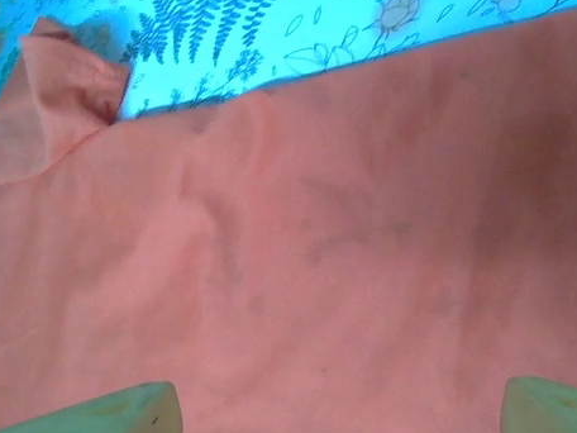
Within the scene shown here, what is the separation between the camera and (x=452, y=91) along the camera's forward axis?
0.630 ft

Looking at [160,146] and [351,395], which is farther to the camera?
[160,146]

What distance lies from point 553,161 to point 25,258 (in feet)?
1.025

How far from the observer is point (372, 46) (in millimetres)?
218

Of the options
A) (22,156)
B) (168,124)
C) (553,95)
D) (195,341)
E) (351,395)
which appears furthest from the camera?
(22,156)

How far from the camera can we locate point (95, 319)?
0.283 metres

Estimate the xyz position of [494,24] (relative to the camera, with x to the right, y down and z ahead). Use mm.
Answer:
(81, -76, 188)

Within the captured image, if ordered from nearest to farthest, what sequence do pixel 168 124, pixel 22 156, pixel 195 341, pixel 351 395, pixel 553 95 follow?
pixel 553 95
pixel 351 395
pixel 195 341
pixel 168 124
pixel 22 156

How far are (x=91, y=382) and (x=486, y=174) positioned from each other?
0.750ft

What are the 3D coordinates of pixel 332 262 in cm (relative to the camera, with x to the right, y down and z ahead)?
(1.9, 1.9, 20.7)

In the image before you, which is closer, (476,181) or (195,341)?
(476,181)

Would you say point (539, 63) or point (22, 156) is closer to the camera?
point (539, 63)

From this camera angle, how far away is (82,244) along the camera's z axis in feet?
0.992

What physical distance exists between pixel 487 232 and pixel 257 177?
0.111m

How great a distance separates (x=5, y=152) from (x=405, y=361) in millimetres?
326

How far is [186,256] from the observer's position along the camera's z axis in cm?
25.4

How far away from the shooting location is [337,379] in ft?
0.642

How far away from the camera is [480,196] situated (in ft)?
0.584

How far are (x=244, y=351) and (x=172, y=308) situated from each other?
50 mm

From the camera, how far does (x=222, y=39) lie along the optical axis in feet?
0.890

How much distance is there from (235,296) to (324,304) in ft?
0.155

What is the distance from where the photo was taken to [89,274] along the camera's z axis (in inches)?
11.55

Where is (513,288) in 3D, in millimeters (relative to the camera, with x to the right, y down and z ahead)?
(78, 25, 166)
